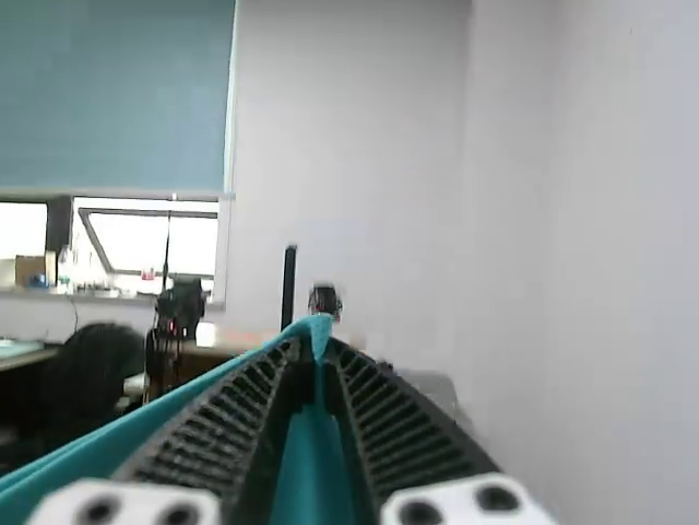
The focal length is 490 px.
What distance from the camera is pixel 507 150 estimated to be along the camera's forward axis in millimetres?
1693

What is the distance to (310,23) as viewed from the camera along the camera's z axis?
83.51 inches

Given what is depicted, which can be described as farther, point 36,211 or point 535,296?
point 36,211

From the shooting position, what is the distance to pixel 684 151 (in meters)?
0.907

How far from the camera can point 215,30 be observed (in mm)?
2166

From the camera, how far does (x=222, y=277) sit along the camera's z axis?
6.952ft

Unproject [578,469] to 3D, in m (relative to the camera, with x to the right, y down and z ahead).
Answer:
(0.579, 0.526, 1.227)

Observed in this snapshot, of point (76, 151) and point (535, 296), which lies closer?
point (535, 296)

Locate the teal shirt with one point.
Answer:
[306, 459]

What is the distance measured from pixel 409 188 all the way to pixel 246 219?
70.3 cm

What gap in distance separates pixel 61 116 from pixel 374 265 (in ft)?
5.073

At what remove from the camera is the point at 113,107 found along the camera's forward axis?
7.218ft

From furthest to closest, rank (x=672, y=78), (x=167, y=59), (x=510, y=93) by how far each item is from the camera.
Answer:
(x=167, y=59), (x=510, y=93), (x=672, y=78)

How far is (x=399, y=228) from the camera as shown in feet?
6.768

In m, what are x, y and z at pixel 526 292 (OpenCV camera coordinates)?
(0.565, 0.112, 1.531)

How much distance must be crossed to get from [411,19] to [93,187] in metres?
1.551

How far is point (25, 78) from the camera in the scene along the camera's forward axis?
2261 millimetres

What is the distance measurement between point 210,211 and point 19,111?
1027 millimetres
